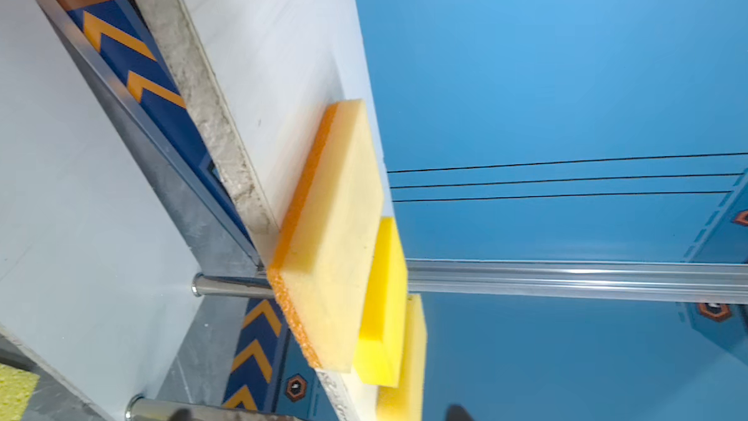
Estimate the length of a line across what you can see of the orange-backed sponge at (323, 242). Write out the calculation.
True size ≈ 12.2 cm
Endpoints: (303, 352), (350, 100)
Apparent size = √((350 − 303)² + (352 − 100)²) = 256 px
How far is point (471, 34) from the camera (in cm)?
43.0
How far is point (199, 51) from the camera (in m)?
0.130
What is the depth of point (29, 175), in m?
0.362
